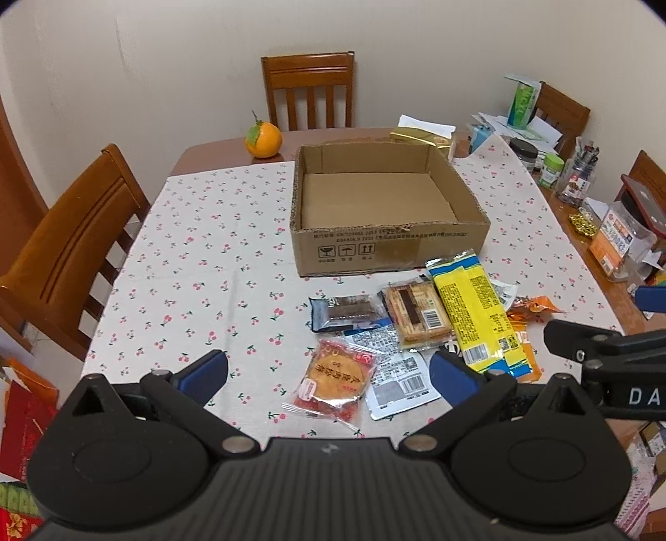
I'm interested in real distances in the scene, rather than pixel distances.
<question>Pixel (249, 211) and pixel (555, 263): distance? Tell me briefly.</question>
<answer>523 mm or so.</answer>
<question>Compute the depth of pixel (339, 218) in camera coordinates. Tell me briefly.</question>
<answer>It's about 459 mm away.</answer>
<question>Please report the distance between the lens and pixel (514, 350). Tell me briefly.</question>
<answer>Maybe 275 mm.</answer>
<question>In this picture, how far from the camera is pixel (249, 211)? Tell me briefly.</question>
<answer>Estimated at 500 mm.</answer>
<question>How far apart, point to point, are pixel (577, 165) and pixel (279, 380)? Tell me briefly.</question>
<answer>approx 694 mm</answer>
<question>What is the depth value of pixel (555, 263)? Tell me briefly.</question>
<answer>Somewhere near 413 mm.</answer>
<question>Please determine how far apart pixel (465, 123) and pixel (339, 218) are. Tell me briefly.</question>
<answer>They're about 1318 mm apart.</answer>
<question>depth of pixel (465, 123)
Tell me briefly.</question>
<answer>It's 1335 mm away.</answer>
